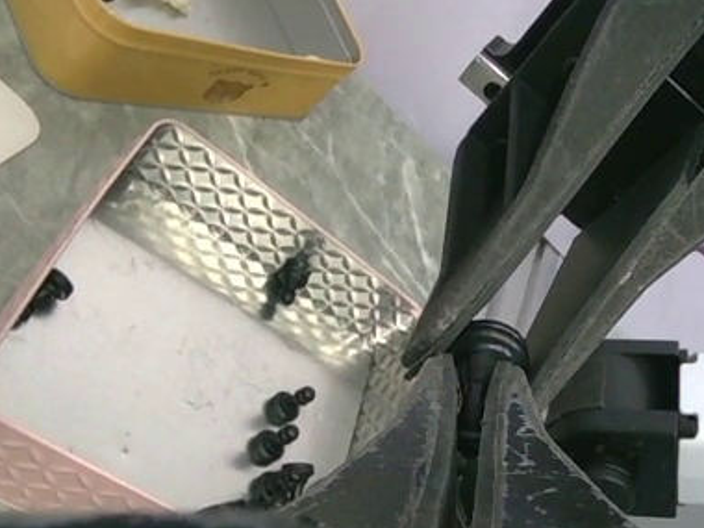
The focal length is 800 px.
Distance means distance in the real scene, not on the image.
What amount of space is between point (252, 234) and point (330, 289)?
52 mm

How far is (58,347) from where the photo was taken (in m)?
0.357

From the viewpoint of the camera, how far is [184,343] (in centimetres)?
39.7

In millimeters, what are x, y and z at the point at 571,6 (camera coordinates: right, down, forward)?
(55, -64, 195)

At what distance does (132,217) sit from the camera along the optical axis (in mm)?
412

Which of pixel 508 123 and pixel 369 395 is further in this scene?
pixel 369 395

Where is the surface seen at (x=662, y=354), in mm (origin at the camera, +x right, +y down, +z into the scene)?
(156, 46, 381)

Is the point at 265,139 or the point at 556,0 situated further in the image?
the point at 265,139

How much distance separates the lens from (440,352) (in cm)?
15.8

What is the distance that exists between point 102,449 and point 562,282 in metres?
0.241

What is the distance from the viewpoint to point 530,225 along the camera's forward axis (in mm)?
156

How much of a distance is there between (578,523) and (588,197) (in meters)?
0.109

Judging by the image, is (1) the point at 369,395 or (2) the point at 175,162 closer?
(2) the point at 175,162

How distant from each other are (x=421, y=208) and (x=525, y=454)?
0.501 m

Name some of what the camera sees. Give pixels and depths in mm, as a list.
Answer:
- gold tin (102, 41): 404 mm

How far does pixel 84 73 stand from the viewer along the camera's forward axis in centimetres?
41.9

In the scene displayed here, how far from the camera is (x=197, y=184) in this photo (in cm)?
42.4

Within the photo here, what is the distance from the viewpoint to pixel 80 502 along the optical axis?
0.997 ft
